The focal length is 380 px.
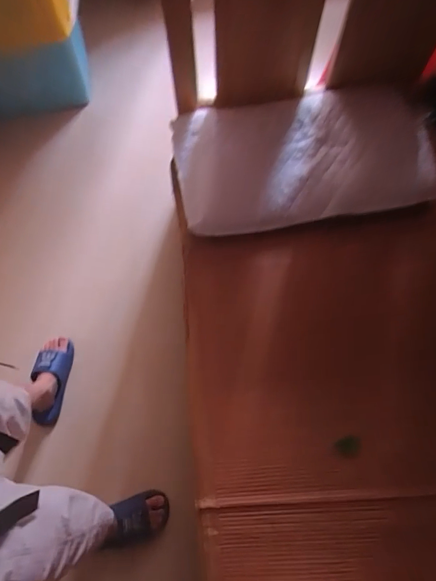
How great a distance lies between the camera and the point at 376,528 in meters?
0.81

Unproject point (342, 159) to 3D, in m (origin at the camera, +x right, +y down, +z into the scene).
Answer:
(0.328, -0.347, 1.072)

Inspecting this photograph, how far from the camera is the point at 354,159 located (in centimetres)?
107.7

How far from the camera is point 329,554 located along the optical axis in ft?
2.58

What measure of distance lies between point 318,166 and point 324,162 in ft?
0.06

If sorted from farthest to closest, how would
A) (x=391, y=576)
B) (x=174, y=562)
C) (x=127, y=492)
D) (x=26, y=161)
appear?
(x=26, y=161)
(x=127, y=492)
(x=174, y=562)
(x=391, y=576)

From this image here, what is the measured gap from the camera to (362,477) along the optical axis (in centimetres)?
82.8

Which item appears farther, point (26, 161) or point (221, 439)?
point (26, 161)

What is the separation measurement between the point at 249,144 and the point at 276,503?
2.720 feet

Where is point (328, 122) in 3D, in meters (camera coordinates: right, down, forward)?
(0.295, -0.457, 1.096)

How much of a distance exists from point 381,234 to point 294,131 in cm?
37.3

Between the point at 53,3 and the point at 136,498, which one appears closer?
the point at 136,498

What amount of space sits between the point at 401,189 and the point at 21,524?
1.11 m

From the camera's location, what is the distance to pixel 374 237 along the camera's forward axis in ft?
3.58

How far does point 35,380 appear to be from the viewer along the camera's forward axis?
1.11 m

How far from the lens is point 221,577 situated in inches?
30.11

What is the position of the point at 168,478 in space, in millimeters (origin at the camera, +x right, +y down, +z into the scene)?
(-163, 616, 1203)

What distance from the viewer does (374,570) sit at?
0.78 m

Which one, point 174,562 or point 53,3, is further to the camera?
point 53,3

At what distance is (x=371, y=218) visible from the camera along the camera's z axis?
3.499 feet

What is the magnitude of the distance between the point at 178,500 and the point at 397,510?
2.104ft

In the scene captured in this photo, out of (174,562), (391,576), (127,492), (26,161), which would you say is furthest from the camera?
(26,161)

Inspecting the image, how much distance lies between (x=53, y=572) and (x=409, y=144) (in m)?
1.23
